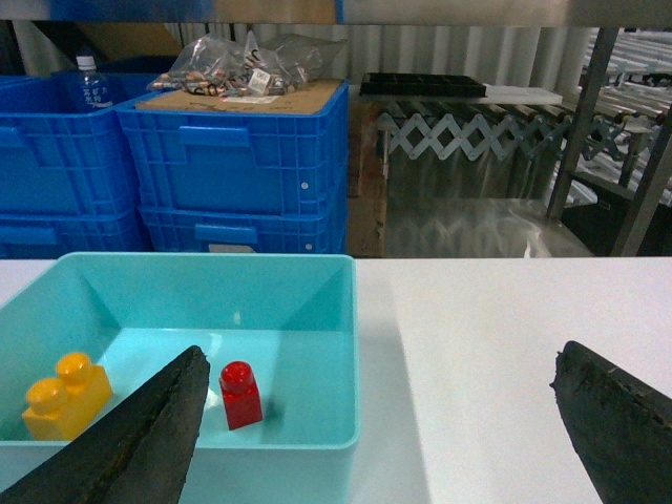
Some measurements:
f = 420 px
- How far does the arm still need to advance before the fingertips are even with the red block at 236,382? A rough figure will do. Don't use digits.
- Eighteen centimetres
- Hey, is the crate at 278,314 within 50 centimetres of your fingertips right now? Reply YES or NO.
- YES
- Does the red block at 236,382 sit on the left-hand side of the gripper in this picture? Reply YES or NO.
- YES
